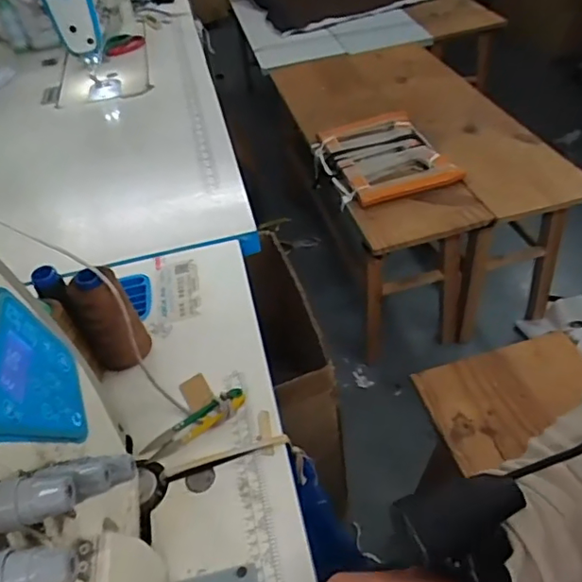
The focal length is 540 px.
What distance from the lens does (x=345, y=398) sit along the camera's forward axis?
4.406 feet

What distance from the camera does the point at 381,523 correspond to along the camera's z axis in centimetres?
113.9

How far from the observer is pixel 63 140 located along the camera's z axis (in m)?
1.096

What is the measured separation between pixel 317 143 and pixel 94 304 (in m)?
1.063

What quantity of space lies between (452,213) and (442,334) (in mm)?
406

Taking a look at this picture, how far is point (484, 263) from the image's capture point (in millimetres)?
1373

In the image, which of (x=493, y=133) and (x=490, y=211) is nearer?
(x=490, y=211)

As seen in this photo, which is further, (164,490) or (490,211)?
(490,211)

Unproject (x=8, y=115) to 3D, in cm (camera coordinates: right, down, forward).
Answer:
(-54.0, -33.6, 104.1)

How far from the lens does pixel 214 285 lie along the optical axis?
0.630 m

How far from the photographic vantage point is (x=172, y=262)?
0.669 m

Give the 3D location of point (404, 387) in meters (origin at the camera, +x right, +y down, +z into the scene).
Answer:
(0.299, 0.254, 1.427)

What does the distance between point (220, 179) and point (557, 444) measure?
604 millimetres

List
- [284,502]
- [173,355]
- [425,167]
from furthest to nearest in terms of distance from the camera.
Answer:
[425,167]
[173,355]
[284,502]

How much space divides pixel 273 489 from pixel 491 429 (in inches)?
18.16

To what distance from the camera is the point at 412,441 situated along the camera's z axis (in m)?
1.290

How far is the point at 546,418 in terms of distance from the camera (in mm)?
789

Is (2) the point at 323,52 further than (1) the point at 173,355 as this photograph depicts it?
Yes

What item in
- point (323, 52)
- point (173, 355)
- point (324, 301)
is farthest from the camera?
point (323, 52)

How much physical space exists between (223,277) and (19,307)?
1.057ft

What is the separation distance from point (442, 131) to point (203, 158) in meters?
0.825

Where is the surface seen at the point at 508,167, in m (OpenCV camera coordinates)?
(0.515, -0.292, 1.287)

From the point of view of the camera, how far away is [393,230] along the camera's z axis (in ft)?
3.744
